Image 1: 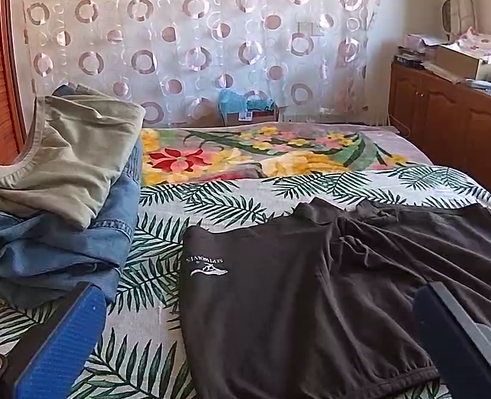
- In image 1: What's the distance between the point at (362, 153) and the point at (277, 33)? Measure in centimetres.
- 109.9 cm or so.
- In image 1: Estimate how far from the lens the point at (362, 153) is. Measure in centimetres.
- 133.7 cm.
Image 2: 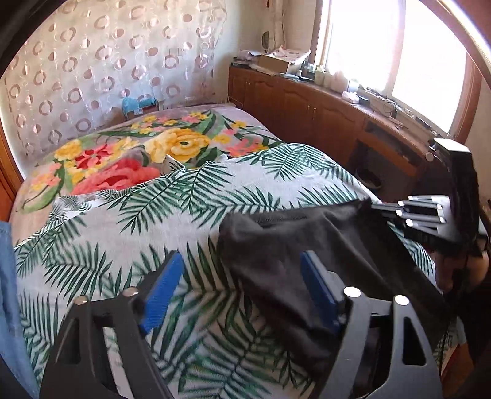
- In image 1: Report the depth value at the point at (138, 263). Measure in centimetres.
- That's 39.0 cm.
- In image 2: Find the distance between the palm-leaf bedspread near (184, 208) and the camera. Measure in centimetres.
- Maybe 21.1 cm.
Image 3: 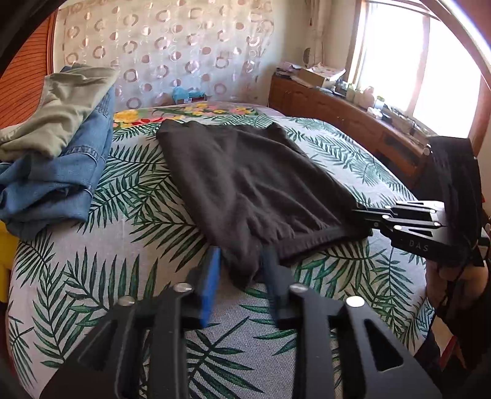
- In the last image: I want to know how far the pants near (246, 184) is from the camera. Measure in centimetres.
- Looks like 19.9 cm.
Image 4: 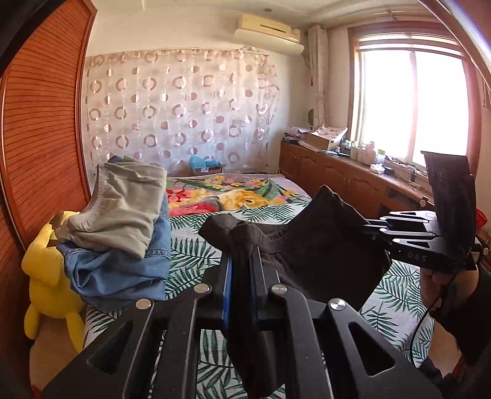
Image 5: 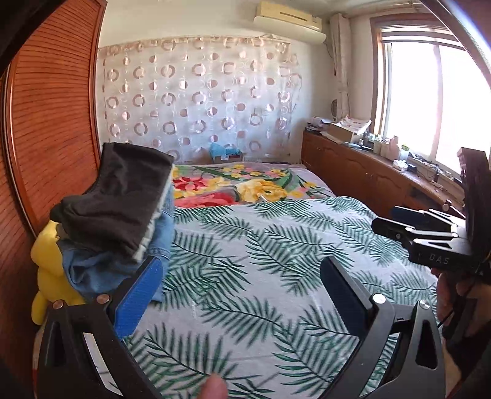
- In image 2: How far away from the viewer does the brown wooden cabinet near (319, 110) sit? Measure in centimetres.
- The camera is 115.9 cm from the brown wooden cabinet near (319, 110).
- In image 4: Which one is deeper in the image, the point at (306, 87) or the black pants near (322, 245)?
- The point at (306, 87) is further.
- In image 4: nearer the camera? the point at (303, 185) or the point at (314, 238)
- The point at (314, 238), it seems.
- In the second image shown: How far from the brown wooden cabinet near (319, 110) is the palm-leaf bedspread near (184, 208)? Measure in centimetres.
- My estimate is 133.2 cm.
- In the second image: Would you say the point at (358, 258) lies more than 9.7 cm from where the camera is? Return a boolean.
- true
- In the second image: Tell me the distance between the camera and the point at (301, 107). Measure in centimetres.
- About 127.1 cm from the camera.
